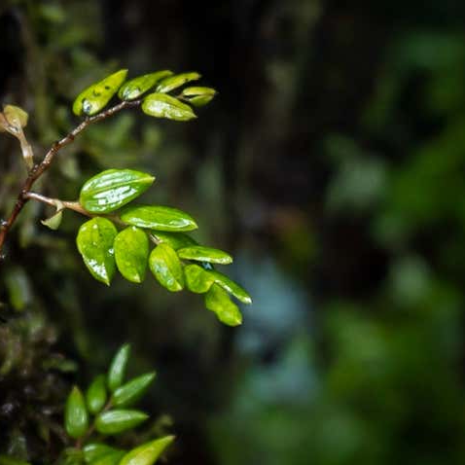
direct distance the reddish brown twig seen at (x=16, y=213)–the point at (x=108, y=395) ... 65 mm.
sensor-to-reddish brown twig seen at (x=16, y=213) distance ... 255 mm.
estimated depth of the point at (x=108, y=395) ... 288 mm.
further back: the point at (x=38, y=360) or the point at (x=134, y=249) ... The point at (x=38, y=360).
